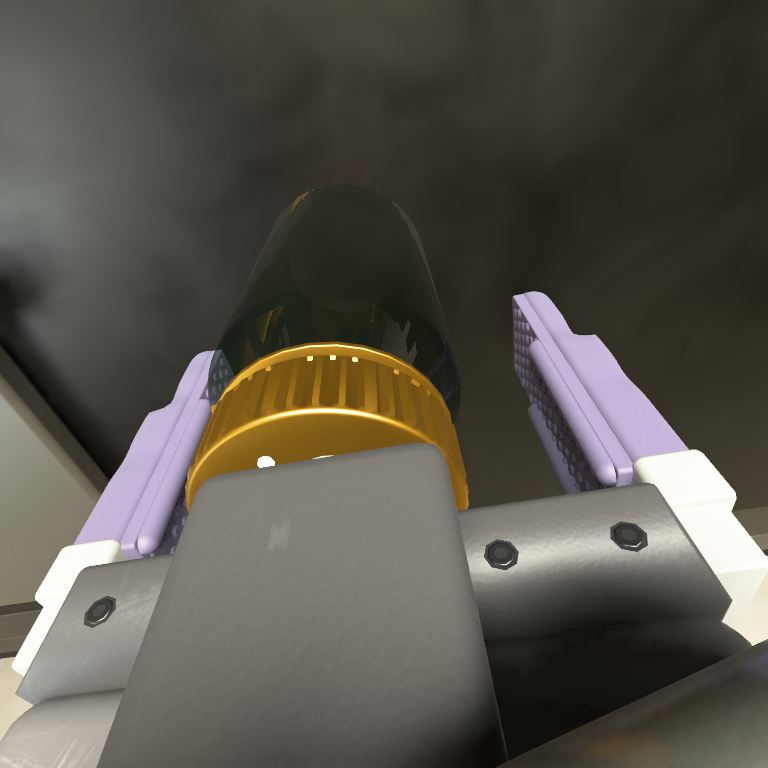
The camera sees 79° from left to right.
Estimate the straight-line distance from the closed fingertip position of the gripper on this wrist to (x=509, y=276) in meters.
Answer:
0.10

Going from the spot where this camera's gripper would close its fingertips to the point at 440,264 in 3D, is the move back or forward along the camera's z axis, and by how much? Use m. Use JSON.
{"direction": "forward", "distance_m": 0.057}

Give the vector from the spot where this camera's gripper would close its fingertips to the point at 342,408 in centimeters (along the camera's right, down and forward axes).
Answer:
(-0.3, 1.3, -7.6)

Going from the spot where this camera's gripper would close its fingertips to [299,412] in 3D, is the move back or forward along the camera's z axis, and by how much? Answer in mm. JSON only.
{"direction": "back", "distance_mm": 77}

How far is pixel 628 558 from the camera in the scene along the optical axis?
0.06 meters

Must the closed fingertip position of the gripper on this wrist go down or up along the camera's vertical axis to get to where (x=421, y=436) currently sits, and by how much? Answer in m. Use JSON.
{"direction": "down", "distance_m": 0.019}

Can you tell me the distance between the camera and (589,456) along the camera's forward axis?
3.63 inches

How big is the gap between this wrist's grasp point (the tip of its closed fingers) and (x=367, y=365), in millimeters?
65

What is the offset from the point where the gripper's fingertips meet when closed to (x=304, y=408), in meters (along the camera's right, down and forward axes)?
(-0.010, 0.013, -0.076)

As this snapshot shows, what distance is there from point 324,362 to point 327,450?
1.8 centimetres

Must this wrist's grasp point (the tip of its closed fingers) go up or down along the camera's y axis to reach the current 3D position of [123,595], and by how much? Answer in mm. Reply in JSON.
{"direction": "down", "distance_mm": 42}

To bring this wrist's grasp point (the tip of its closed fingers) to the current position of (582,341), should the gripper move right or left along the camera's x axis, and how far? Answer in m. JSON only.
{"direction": "right", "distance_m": 0.055}

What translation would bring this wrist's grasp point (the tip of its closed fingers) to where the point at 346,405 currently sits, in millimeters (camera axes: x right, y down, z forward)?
(-3, 13, -75)

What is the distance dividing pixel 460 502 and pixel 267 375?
4.8 cm

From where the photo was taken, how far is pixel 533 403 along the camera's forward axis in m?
0.14

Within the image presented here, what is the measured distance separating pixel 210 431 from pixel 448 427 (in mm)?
49

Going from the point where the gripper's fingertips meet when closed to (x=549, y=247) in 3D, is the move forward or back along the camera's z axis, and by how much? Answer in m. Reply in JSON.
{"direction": "forward", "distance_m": 0.054}

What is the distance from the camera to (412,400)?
91 mm

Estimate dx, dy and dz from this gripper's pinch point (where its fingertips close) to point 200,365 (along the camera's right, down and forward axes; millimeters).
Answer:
(-53, 3, -13)

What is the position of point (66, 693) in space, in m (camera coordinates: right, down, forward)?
(-0.043, 0.042, 0.063)
